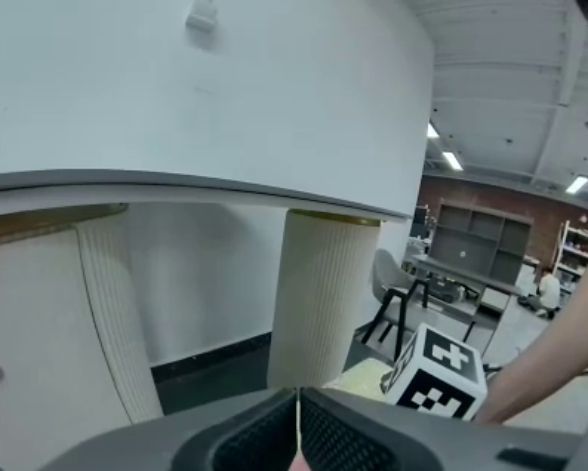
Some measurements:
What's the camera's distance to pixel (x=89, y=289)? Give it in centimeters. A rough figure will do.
Somewhere near 20 centimeters.
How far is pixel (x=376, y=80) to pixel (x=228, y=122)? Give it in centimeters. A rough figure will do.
That's roughly 103 centimeters.
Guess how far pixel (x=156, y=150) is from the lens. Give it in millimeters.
Close to 630 millimeters.
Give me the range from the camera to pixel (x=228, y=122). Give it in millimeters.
Close to 760 millimeters.
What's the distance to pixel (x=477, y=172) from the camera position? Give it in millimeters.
About 4451 millimeters from the camera.
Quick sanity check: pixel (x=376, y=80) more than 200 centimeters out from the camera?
Nope
